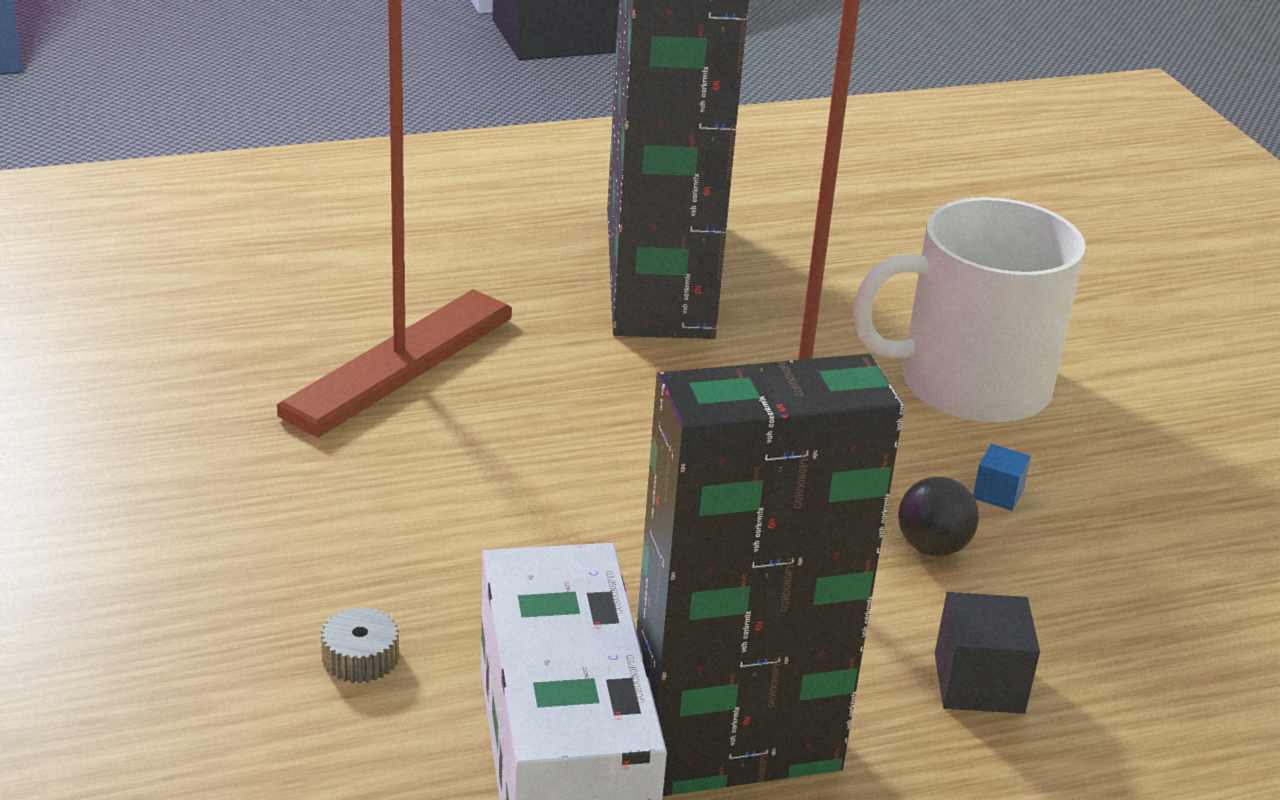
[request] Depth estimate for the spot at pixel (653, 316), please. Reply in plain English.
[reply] Depth: 108.1cm.
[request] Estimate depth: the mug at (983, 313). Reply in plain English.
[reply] I'd say 100.1cm.
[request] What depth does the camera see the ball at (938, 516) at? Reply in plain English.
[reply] I'd estimate 91.0cm.
